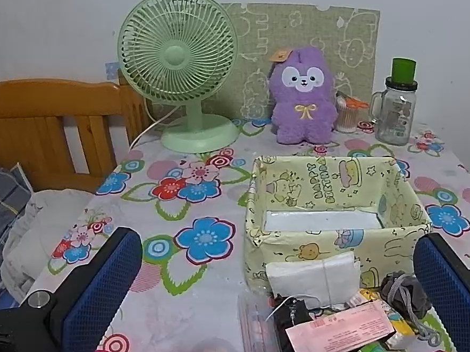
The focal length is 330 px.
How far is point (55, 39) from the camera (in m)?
0.720
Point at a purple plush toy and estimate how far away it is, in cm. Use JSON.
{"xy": [303, 98], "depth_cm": 68.4}
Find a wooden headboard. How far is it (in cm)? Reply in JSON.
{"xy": [28, 122], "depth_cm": 78.9}
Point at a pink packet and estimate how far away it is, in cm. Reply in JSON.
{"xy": [340, 337], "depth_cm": 24.5}
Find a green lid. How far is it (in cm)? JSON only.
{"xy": [403, 71], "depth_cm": 64.6}
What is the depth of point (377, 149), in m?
0.683
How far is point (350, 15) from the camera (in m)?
0.727
